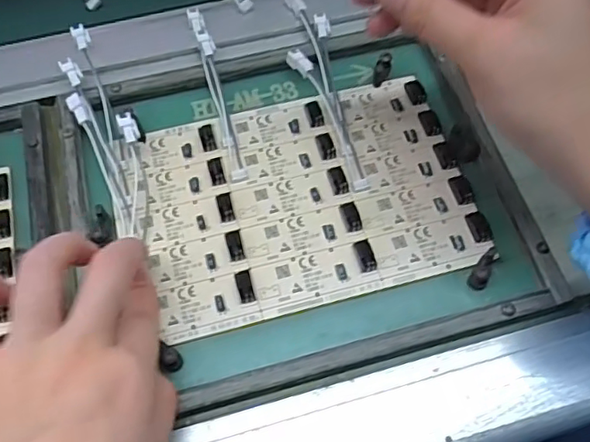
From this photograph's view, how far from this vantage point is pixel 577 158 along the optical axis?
0.239m

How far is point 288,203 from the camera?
1.080 ft

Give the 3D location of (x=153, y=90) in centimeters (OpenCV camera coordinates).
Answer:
(-8.6, -7.9, 35.7)

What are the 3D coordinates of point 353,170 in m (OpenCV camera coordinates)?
(0.034, -0.029, 0.335)

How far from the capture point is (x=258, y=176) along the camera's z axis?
0.337 metres

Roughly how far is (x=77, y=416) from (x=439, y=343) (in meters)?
0.166

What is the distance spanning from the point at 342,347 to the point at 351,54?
0.626ft

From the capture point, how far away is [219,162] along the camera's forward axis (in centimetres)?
33.8

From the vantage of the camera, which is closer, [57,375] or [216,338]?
[57,375]

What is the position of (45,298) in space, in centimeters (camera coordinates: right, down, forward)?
(-9.6, 3.0, 22.8)

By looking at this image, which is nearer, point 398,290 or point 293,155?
point 398,290

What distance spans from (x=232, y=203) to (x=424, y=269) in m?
0.111

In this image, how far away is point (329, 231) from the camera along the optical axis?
1.052 feet

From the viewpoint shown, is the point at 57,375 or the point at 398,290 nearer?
the point at 57,375

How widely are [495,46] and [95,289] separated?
188mm

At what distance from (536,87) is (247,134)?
16.9 centimetres

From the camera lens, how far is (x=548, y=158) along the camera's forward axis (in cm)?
24.5

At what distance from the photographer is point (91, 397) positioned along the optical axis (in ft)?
0.703

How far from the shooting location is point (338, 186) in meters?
0.333

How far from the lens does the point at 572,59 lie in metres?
0.234

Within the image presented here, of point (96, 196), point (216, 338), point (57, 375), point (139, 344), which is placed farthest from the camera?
point (96, 196)

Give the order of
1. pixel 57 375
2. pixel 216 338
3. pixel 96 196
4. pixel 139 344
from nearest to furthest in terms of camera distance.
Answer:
pixel 57 375 → pixel 139 344 → pixel 216 338 → pixel 96 196

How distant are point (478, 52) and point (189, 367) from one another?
19.5 centimetres
